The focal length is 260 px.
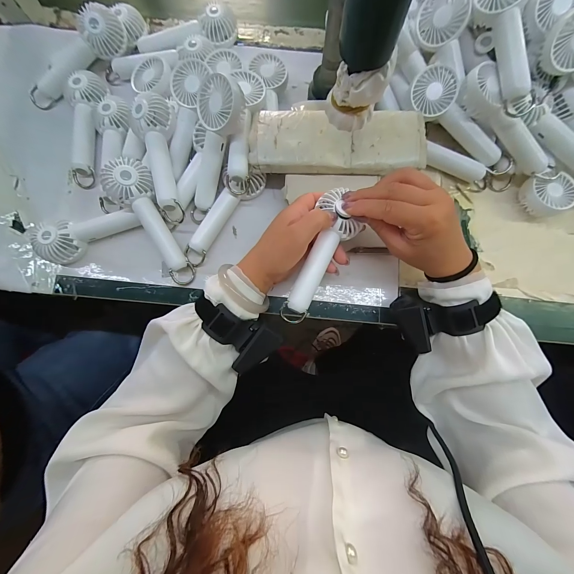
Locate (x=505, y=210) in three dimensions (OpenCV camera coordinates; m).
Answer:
(0.299, -0.104, 0.359)

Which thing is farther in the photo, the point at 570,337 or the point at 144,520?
the point at 570,337

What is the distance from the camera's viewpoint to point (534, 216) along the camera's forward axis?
0.351 meters

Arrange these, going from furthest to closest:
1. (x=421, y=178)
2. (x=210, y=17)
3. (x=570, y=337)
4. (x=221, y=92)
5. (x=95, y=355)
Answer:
1. (x=95, y=355)
2. (x=210, y=17)
3. (x=570, y=337)
4. (x=221, y=92)
5. (x=421, y=178)

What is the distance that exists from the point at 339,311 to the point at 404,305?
7.8 cm

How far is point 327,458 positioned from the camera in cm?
23.5

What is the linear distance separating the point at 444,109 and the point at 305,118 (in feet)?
0.581

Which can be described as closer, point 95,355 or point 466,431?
point 466,431

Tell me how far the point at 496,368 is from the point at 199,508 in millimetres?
285

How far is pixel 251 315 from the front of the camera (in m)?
0.294

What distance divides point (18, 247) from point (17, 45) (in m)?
0.314

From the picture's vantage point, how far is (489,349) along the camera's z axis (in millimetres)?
264

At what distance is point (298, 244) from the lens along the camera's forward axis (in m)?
0.260

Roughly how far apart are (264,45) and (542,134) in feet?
1.340

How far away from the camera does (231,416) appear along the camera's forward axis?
0.431 m

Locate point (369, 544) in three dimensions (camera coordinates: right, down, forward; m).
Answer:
(0.057, 0.179, 0.182)

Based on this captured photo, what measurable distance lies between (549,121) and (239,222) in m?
0.409

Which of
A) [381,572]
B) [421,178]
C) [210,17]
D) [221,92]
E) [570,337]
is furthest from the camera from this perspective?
[210,17]

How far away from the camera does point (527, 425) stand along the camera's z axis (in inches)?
11.04

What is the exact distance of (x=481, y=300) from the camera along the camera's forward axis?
0.268 meters

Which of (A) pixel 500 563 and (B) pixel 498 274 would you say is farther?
(B) pixel 498 274

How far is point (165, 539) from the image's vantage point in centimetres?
16.7

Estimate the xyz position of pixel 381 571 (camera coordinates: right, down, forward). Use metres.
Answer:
(0.061, 0.184, 0.170)
